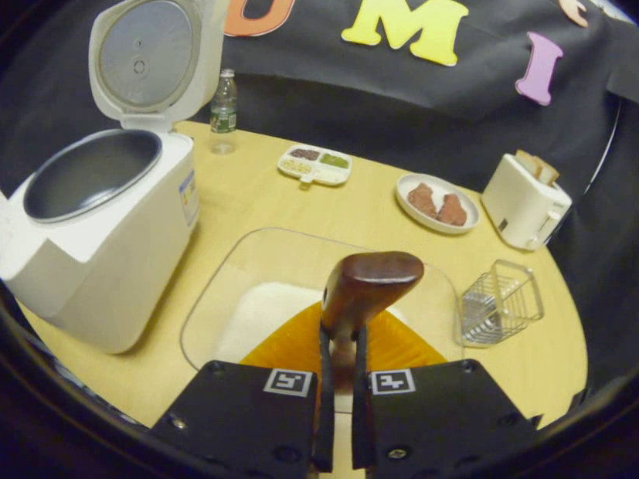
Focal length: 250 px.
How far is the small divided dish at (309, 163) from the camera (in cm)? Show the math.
Physical size ≈ 16.6 cm
Edge pixels: (279, 158), (349, 173)
Size in the image = sqrt((349 - 279)^2 + (173 - 158)^2) = 72 px
Distance from the camera = focal length * physical size / size in the image = 250 * 16.6 / 72 = 57.6 cm
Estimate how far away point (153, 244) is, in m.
0.191
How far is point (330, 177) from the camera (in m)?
0.519
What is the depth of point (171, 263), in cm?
23.7
